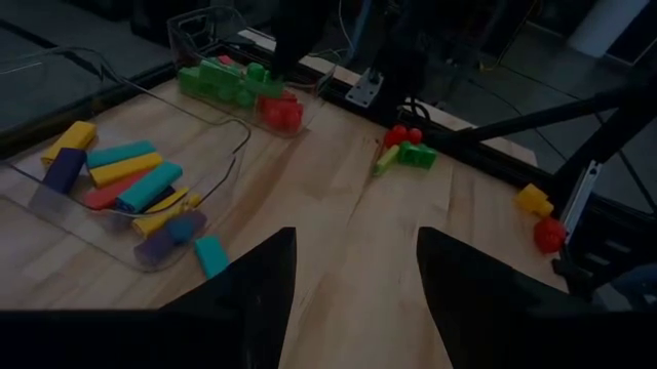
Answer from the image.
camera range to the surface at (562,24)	4.363 meters.
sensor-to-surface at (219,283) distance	0.068 meters.
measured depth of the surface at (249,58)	0.688 meters.
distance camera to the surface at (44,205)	0.346 meters.
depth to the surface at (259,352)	0.068 meters.
